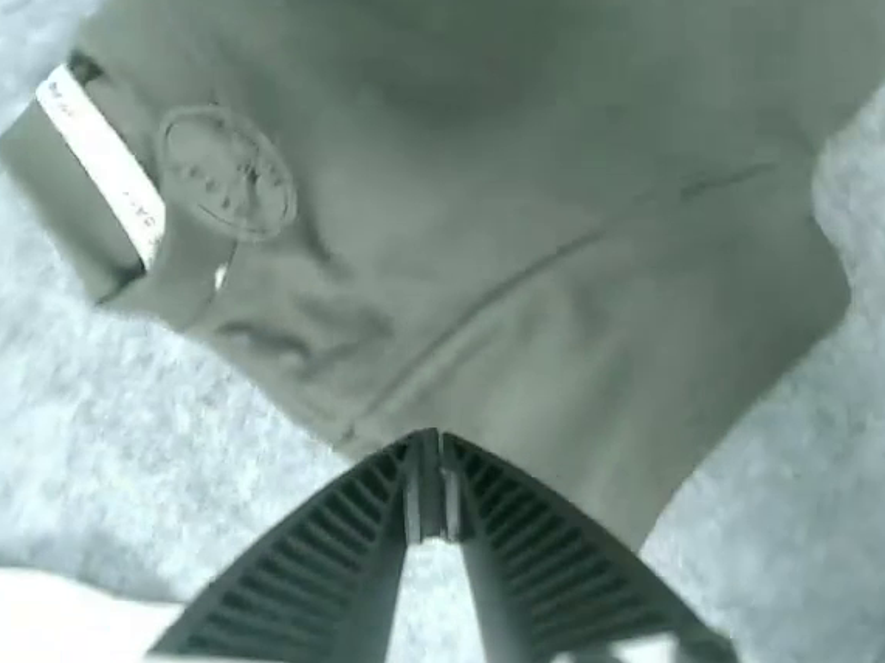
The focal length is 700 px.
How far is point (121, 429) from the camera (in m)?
0.221
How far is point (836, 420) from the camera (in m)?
0.209
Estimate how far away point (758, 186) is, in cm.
18.8
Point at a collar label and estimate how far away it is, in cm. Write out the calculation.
Position in the image: (103, 158)
Edge pixels: (89, 176), (129, 150)
Span in pixels = √((129 − 89)² + (176 − 150)²) = 48 px
Real span ≈ 1.2 cm
Depth = focal length × real span ÷ span in pixels = 700 × 1.2 ÷ 48 = 17.5 cm
